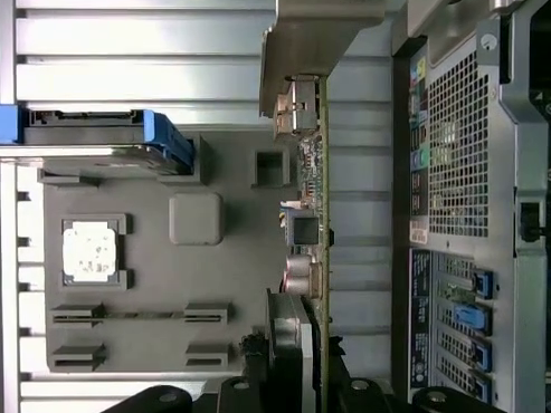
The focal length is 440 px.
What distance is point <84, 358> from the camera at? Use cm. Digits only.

34.8

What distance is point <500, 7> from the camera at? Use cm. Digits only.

23.2

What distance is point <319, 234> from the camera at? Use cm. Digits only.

14.1

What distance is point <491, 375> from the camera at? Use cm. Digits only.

24.1

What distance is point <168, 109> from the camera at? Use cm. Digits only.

38.6

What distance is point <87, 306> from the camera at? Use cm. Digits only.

36.3

